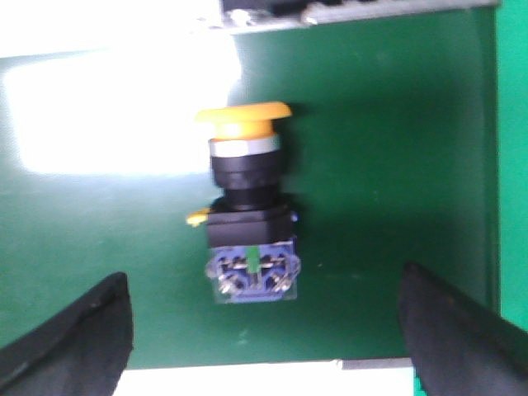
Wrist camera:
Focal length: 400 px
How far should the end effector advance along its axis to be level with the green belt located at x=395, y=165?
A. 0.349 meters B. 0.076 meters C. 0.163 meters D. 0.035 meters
B.
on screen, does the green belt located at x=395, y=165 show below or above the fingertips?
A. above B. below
A.
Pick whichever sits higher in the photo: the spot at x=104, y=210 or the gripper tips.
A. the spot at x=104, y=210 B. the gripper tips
A.
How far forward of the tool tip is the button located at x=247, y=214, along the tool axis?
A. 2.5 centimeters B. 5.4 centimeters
B.
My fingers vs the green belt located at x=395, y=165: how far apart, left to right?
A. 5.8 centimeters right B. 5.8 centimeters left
A.
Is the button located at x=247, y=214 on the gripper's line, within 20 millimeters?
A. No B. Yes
B.
